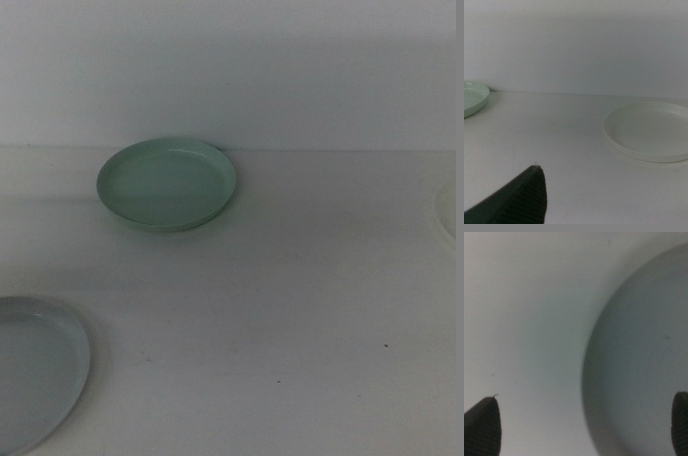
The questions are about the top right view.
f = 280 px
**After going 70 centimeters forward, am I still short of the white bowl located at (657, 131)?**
No

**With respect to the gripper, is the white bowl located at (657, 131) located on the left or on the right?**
right

